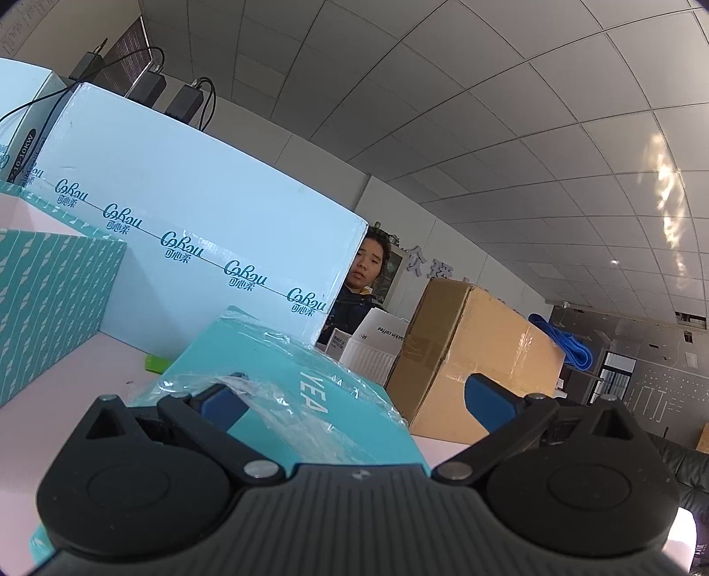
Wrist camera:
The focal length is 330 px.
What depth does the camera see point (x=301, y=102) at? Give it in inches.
116.3 in
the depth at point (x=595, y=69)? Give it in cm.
113.4 cm
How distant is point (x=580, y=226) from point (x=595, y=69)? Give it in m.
2.021 m
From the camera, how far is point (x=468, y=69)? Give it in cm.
170.9 cm
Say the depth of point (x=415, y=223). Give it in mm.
4409 mm
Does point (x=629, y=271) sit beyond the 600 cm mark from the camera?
no
